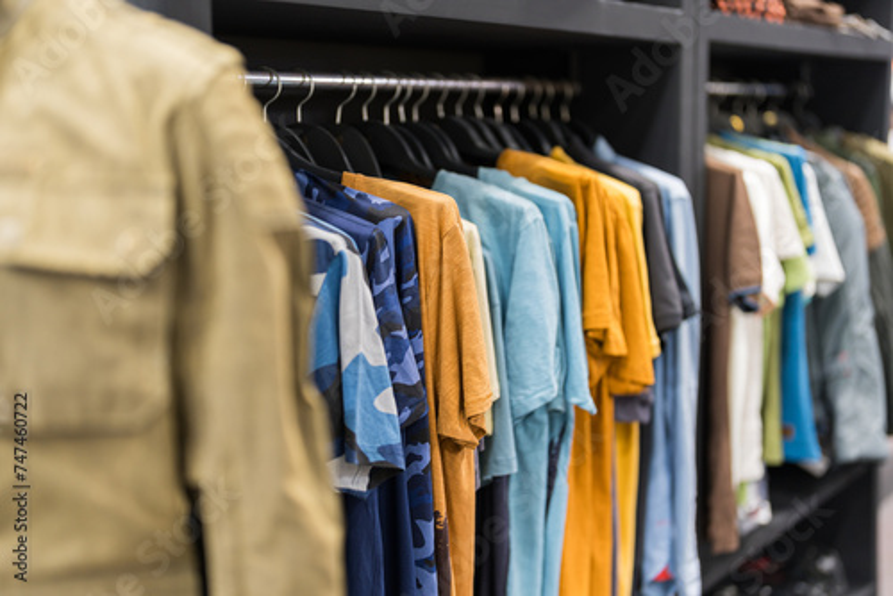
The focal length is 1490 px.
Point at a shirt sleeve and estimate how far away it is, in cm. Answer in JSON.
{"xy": [361, 382], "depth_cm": 135.5}
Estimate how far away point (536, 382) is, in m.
1.575
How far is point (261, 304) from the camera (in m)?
1.127
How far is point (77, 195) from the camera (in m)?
1.116
